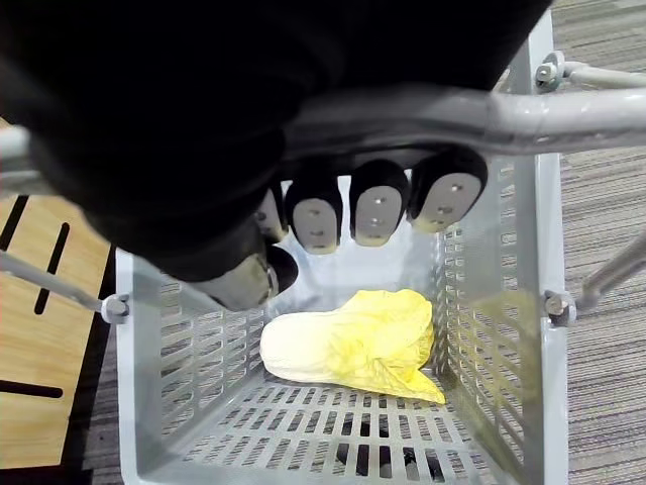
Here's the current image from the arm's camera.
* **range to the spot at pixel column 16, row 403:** 0.523 meters.
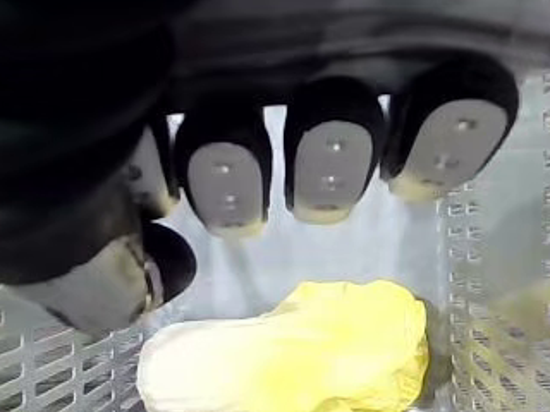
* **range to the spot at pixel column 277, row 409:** 0.311 meters.
